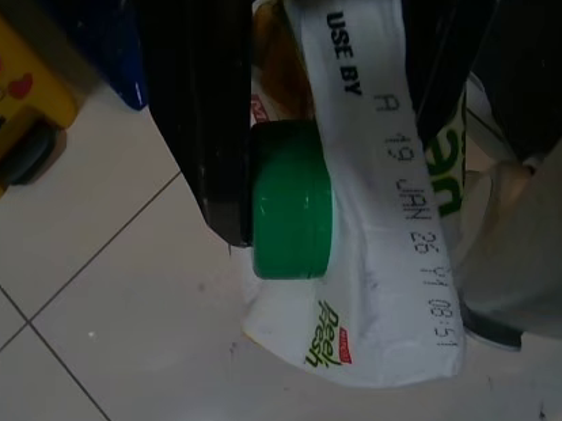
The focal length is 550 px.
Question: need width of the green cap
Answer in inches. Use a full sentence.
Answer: To fit around the green cap, the fingers should spread 0.5 inches.

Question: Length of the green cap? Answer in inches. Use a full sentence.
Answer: The real-world length of the green cap comes to approximately 1.0 inches.

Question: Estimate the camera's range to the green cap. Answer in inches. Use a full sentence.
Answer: The green cap is at a depth of 3.2 inches.

